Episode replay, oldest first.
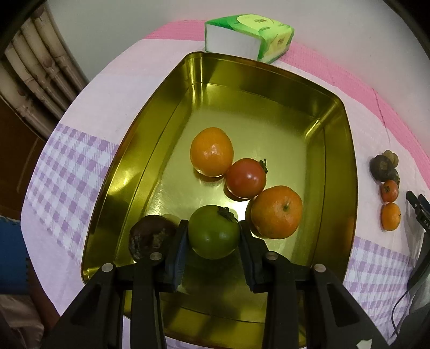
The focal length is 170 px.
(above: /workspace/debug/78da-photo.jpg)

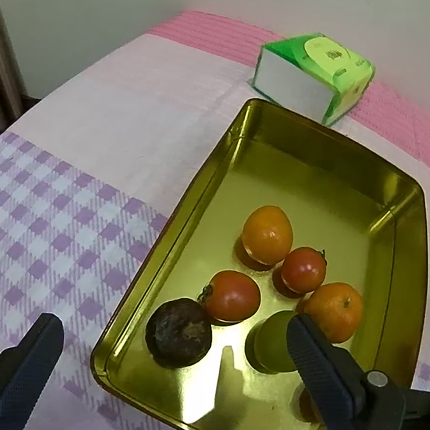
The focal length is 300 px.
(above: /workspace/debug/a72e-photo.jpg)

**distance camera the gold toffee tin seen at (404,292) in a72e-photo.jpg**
Close to 17.9 centimetres.

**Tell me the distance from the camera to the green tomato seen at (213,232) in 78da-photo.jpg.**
9.6 centimetres from the camera.

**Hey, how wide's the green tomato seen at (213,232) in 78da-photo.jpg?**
Roughly 3.4 centimetres.

